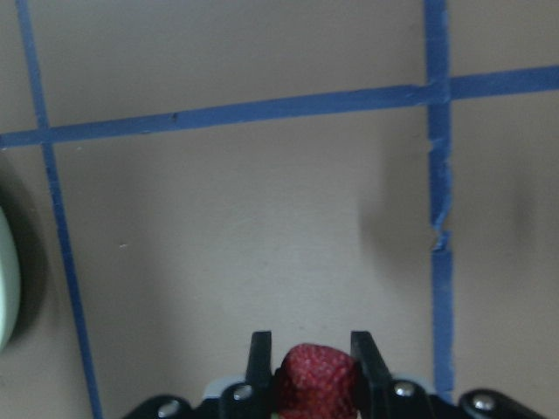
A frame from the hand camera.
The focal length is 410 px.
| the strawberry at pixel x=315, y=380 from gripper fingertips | 2.7 centimetres. |
